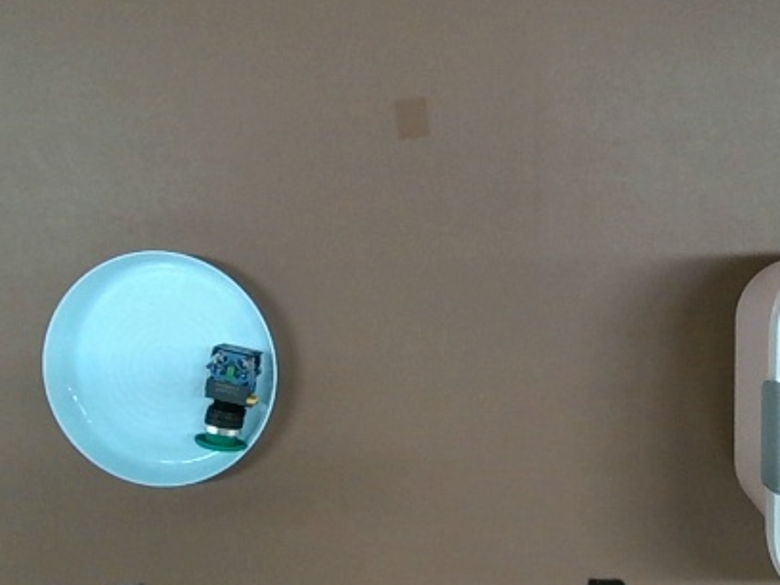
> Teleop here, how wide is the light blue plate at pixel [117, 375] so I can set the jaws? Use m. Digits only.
0.186
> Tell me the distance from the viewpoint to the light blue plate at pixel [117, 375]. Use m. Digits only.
0.587
